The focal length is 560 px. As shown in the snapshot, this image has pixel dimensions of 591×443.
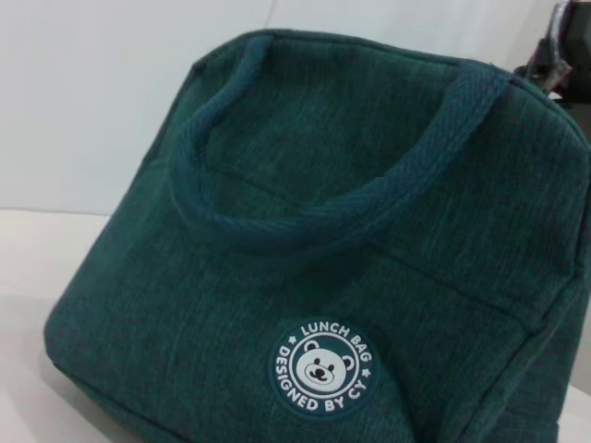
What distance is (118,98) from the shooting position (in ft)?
1.62

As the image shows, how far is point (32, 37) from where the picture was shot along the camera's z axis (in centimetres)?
40.8

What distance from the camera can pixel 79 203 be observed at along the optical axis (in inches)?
20.25

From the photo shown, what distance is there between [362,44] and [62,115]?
318mm

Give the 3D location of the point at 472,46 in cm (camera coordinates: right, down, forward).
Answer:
(36.3, -35.4, 112.8)

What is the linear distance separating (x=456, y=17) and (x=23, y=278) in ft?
2.93

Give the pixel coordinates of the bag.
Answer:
(352,232)

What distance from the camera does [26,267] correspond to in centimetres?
36.0

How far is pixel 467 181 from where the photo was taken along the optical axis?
0.677 feet

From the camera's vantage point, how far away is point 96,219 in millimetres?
521

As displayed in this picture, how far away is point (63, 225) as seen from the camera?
466mm

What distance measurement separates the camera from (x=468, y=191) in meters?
0.21

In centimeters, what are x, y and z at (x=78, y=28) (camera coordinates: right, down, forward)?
(-16.1, -15.0, 43.3)

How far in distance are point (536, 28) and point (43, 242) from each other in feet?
4.28

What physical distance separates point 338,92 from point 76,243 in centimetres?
29.3

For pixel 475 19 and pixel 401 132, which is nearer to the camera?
pixel 401 132

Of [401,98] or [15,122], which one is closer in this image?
[401,98]

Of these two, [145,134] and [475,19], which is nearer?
[145,134]
